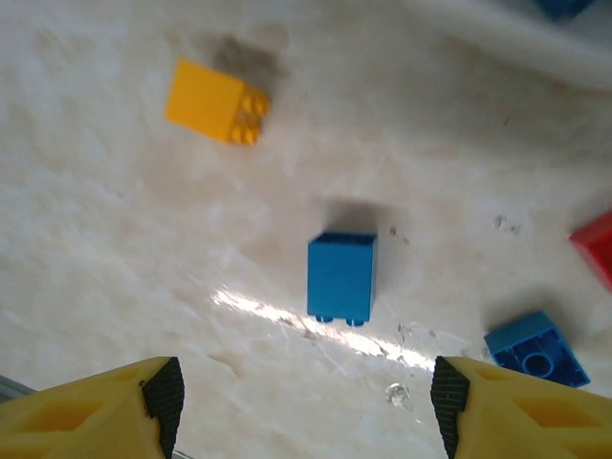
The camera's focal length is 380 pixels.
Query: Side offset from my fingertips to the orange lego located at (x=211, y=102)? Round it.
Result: Roughly 5 cm left for the orange lego located at (x=211, y=102).
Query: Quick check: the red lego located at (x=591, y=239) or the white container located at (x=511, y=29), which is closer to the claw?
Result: The red lego is the closer one.
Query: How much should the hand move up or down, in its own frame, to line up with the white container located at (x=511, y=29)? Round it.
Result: The gripper's vertical error to the white container located at (x=511, y=29), expressed in its own frame, is 8 cm up.
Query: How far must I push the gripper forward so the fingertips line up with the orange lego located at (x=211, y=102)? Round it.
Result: The orange lego located at (x=211, y=102) is 13 cm ahead.
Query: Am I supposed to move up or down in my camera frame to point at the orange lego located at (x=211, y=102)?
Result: Up in the wrist-cam view.
